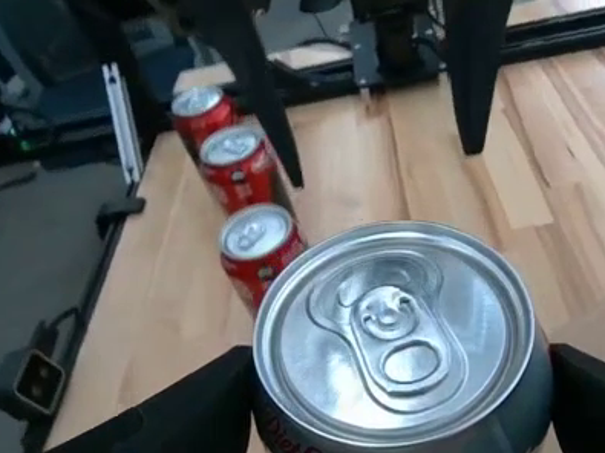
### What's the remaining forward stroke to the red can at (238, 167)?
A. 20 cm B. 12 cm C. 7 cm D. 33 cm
D

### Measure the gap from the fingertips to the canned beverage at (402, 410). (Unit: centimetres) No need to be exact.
3 cm

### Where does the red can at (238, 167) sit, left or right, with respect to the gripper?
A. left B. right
A

